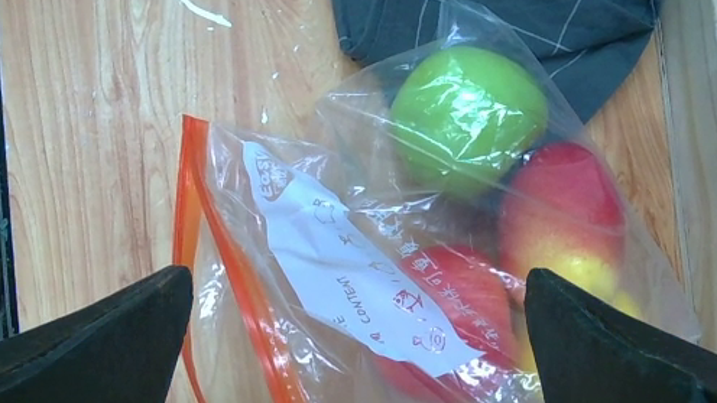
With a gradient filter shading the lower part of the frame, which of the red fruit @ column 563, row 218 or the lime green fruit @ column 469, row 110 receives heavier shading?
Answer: the red fruit
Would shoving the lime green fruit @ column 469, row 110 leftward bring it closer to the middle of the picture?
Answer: yes
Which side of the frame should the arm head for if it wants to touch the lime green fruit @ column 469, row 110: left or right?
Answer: right
